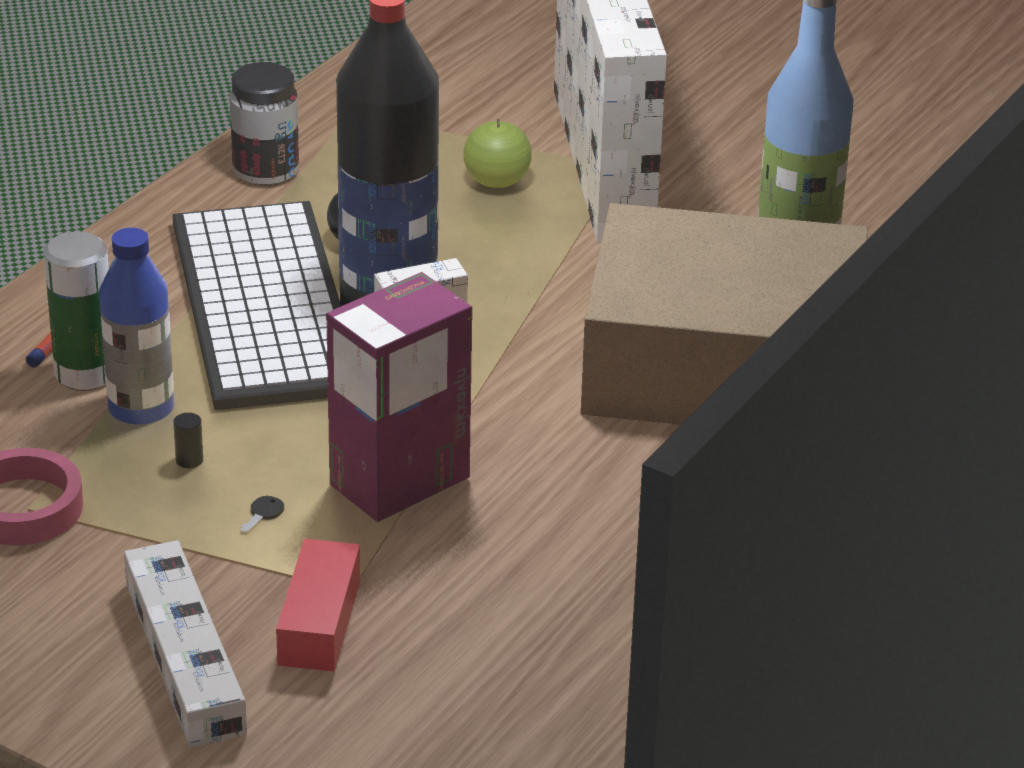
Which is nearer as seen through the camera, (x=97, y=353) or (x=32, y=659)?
(x=32, y=659)

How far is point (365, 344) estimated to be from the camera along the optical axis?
7.324ft

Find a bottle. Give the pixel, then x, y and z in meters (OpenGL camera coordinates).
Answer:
(136,333), at (-0.311, 0.042, -2.371)

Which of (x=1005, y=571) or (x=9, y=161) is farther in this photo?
(x=9, y=161)

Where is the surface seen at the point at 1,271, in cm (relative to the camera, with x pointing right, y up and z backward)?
(-74.6, 16.4, -418.0)

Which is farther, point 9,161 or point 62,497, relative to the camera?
point 9,161

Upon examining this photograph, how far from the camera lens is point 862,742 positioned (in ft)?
6.779

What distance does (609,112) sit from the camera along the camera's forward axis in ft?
8.509

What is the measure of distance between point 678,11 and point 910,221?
1285mm

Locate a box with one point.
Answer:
(693,302)

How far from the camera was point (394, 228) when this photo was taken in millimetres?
2481

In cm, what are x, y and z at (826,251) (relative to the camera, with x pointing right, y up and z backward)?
(27.3, 11.5, -248.7)

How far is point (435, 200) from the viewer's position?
8.198ft

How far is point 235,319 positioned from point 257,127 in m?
0.254

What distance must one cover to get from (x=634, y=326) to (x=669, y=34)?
2.281ft

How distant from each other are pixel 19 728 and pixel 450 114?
959mm

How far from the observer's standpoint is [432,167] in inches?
97.33

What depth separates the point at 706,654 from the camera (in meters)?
1.721

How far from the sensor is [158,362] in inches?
94.40
